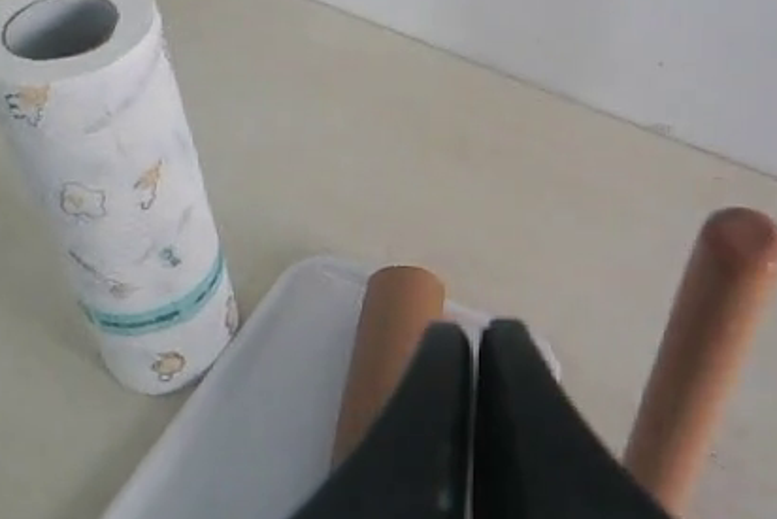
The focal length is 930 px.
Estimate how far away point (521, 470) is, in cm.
8.3
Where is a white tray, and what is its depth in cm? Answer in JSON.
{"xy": [240, 457], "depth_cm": 54.0}
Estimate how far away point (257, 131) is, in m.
0.737
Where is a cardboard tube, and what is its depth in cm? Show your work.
Location: (738, 255)
Edges: (662, 341), (737, 371)
Size in pixels = sqrt((737 - 662)^2 + (371 - 341)^2) = 81 px
Actual size: about 2.4 cm
Depth = focal length * actual size / size in pixels = 930 * 2.4 / 81 = 27.6 cm
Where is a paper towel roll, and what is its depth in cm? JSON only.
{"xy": [134, 151], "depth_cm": 44.5}
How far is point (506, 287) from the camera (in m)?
0.635
